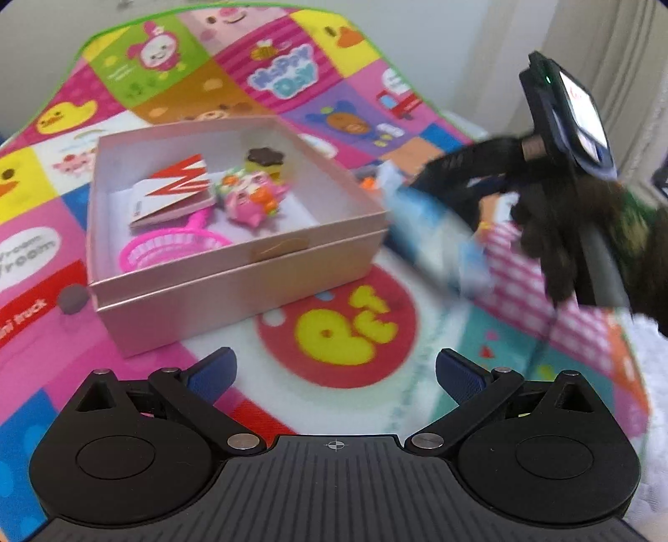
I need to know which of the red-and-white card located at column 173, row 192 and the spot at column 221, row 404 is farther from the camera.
As for the red-and-white card located at column 173, row 192 and the spot at column 221, row 404, the farther away is the red-and-white card located at column 173, row 192.
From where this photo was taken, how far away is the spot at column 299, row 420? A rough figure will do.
The spot at column 299, row 420 appears at a camera distance of 16 centimeters.
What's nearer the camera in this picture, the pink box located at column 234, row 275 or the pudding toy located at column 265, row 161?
Between the pink box located at column 234, row 275 and the pudding toy located at column 265, row 161, the lens is nearest to the pink box.
